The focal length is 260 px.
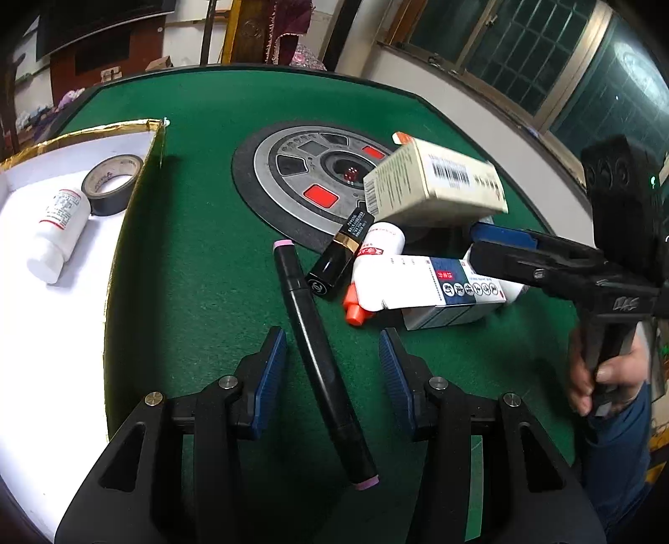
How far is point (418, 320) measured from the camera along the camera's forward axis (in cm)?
14.9

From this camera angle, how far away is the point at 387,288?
0.440 feet

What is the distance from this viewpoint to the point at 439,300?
5.45 inches

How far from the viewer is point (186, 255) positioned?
14.3cm

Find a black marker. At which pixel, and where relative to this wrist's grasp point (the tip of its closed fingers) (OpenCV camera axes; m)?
(318, 352), offset (-0.006, 0.003, -0.008)

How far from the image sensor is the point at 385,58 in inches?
54.20

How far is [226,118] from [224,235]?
189mm

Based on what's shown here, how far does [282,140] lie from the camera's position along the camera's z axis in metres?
0.240

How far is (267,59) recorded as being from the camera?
766 mm

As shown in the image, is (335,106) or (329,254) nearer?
(329,254)

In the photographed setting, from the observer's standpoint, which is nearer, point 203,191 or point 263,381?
point 263,381

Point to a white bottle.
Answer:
(59, 230)

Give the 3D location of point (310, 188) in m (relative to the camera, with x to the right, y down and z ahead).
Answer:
(-0.017, -0.071, 0.206)

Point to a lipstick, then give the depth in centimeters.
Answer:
[339,260], 15.5 centimeters

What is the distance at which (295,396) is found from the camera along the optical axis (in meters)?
0.120

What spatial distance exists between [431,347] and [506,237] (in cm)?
11.1

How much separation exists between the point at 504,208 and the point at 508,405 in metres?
0.157

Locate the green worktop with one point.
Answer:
(201,260)

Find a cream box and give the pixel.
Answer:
[435,184]

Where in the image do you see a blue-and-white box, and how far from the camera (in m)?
(435, 285), 0.143 m

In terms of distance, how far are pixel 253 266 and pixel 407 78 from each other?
1.813 meters

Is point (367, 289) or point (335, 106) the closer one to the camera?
point (367, 289)

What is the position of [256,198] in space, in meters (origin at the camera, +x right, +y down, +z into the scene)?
(-0.057, -0.058, 0.185)
